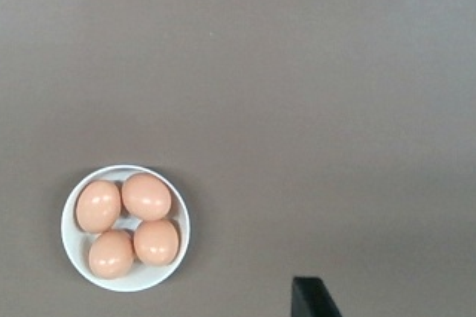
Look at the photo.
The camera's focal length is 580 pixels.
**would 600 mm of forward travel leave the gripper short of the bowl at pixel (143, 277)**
No

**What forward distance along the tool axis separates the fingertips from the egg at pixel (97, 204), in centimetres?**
35.2 cm ahead.

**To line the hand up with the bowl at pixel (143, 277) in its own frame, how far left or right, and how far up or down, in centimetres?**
It's 0.7 cm left and 16.7 cm down in the gripper's frame.

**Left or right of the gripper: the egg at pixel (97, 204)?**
The egg at pixel (97, 204)? left.

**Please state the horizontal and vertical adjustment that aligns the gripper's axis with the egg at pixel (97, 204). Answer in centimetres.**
The alignment correction needed for the egg at pixel (97, 204) in the tool frame is 4.8 cm left and 9.5 cm down.

